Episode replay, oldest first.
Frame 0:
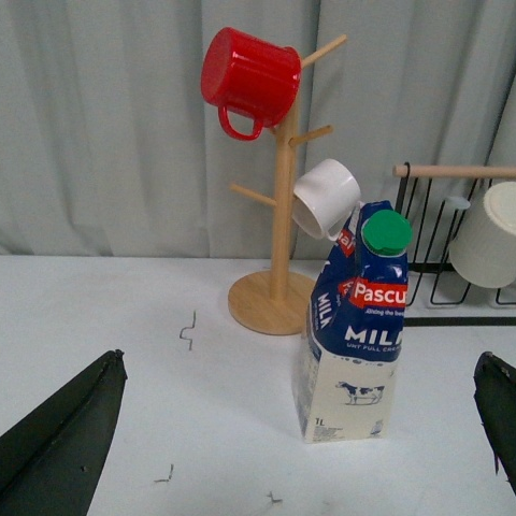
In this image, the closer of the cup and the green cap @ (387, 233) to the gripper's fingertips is the green cap.
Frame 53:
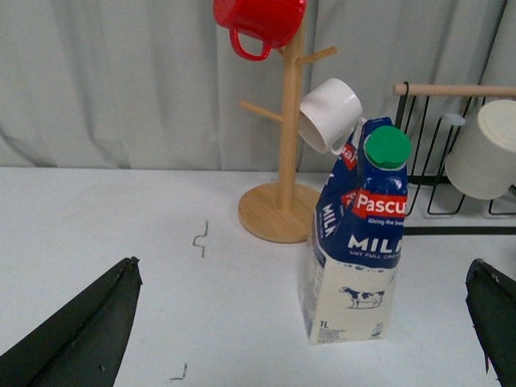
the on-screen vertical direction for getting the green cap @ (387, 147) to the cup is up
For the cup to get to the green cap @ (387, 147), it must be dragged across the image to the right.
